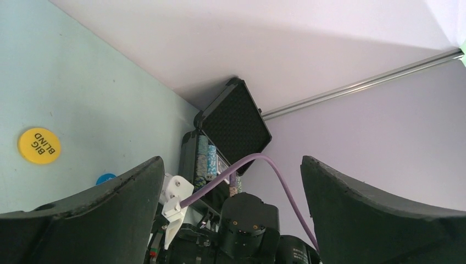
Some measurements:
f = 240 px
The depth of the yellow BIG BLIND disc @ x=39, y=146 is 312mm.
For alignment with the yellow BIG BLIND disc @ x=39, y=146, the direction of travel is left.
